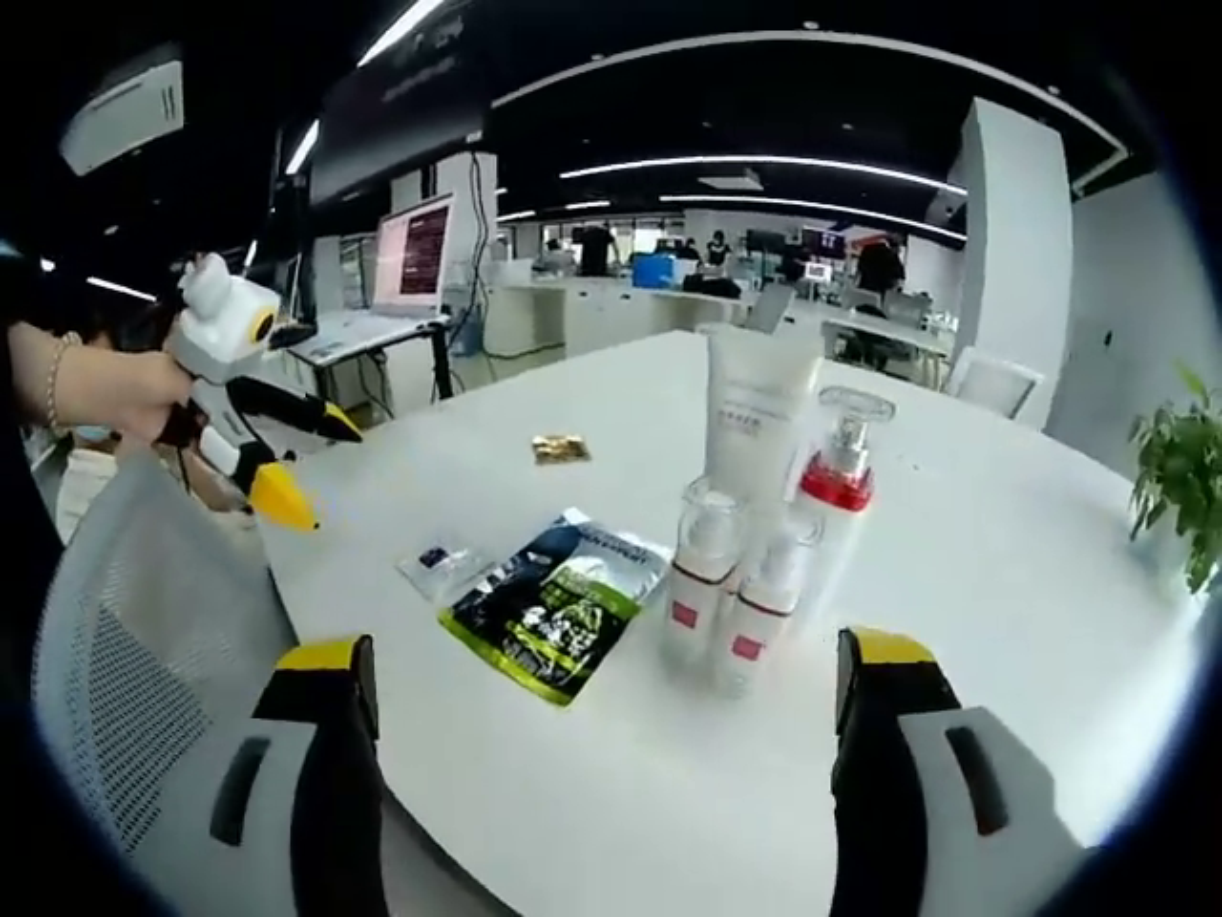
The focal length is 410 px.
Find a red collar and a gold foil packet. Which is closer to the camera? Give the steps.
Red collar: at (835, 476), depth ≈ 17.0 cm
Gold foil packet: at (560, 449), depth ≈ 48.8 cm
Comparison: 17.0 < 48.8
Closer: red collar
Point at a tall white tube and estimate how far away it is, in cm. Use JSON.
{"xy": [757, 411], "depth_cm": 19.1}
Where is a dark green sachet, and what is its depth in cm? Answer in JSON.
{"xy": [554, 610], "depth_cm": 26.3}
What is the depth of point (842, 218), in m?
4.152
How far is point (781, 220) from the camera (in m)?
4.473
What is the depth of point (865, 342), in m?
2.692
